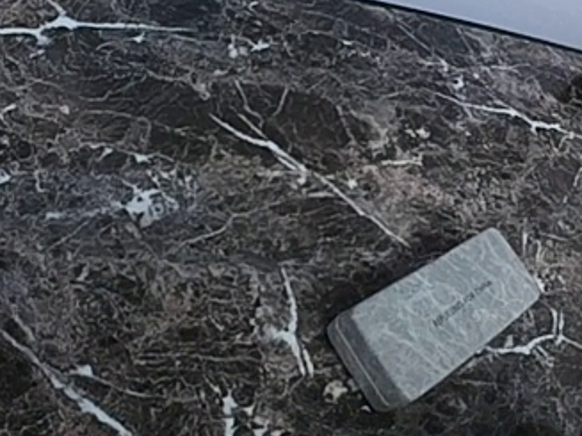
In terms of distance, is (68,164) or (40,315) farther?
(68,164)

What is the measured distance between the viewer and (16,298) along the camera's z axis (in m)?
0.30

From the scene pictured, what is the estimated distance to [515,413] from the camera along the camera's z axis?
39.8 centimetres

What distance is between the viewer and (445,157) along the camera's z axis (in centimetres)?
51.4

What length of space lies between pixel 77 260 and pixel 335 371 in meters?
0.16

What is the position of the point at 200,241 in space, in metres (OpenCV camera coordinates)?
(-0.055, 0.014, 0.370)

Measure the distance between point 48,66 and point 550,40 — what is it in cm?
68.6

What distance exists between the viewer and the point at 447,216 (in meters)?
0.47

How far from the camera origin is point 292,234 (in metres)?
0.40

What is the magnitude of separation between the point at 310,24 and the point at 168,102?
0.607ft

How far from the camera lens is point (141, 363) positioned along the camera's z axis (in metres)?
0.31

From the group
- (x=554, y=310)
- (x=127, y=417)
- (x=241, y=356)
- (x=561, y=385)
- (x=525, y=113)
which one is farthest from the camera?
(x=525, y=113)

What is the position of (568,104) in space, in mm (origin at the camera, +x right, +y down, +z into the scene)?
(336, -130, 676)

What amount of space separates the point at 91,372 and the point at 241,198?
0.509 feet

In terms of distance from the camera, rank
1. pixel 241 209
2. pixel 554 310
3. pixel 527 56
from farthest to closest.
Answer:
pixel 527 56
pixel 554 310
pixel 241 209

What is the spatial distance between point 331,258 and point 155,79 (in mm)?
178

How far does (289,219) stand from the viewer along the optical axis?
408 mm

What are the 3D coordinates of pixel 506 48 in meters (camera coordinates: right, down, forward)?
(0.259, -0.197, 0.678)

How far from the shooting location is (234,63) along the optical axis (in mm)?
467

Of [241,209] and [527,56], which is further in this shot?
[527,56]

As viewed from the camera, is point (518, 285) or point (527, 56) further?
point (527, 56)

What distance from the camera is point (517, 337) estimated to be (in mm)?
437

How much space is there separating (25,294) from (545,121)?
0.55 m
